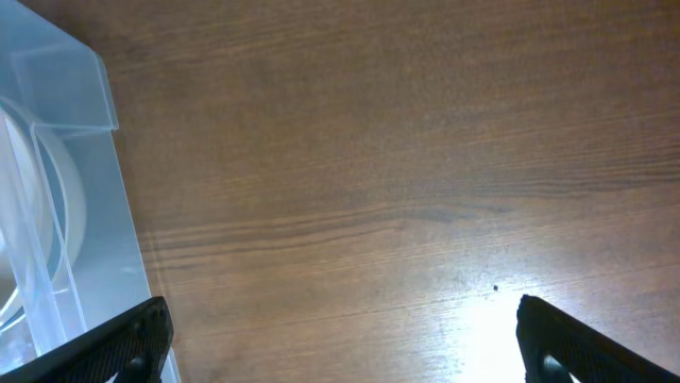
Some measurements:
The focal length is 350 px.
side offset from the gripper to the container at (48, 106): 24.8 centimeters left
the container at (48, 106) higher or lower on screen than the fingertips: higher
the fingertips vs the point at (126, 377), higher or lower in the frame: higher
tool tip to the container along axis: 22.1 centimeters
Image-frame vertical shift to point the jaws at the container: up
